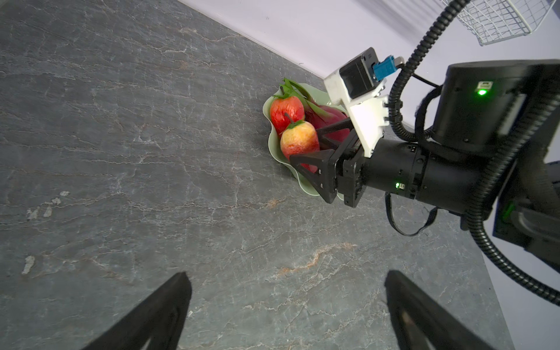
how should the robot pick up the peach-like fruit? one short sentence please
grip it gently around the sides so it doesn't get bruised or knock the others out.
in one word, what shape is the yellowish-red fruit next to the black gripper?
round
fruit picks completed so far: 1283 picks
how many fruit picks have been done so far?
1283 picks
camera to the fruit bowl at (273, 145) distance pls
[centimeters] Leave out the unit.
30.7
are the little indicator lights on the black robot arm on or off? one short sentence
they're on and glowing green.
